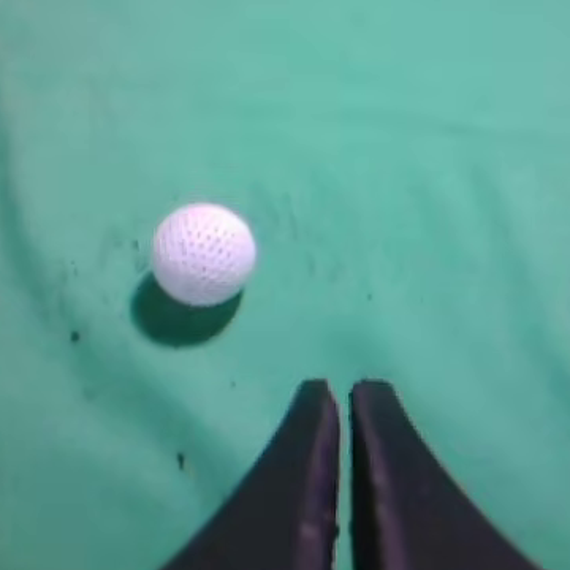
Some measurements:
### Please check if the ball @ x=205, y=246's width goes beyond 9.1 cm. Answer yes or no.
no

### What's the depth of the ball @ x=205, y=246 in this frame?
Its depth is about 28.2 cm.

